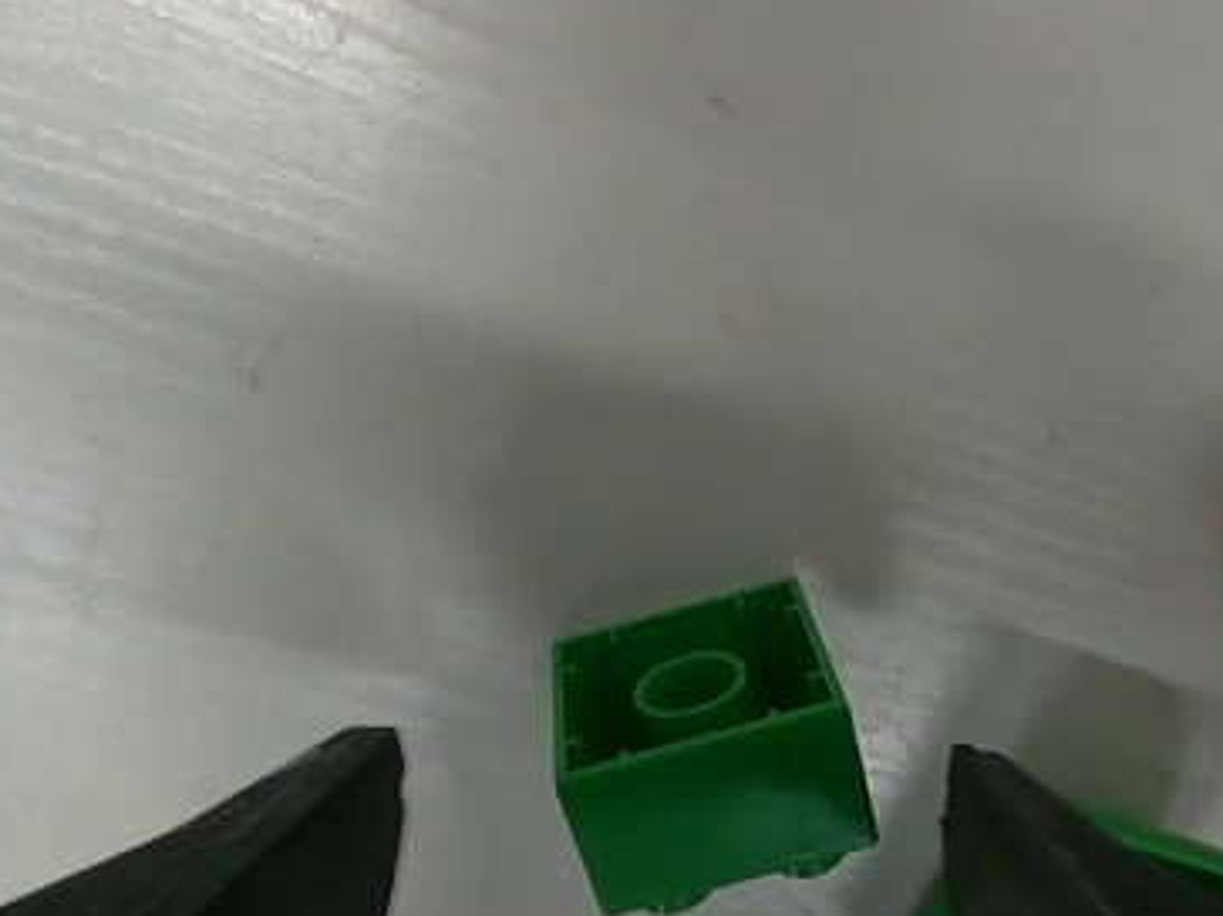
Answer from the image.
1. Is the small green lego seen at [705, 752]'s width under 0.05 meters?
Yes
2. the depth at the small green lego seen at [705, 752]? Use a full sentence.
The camera depth at the small green lego seen at [705, 752] is 0.136 meters.
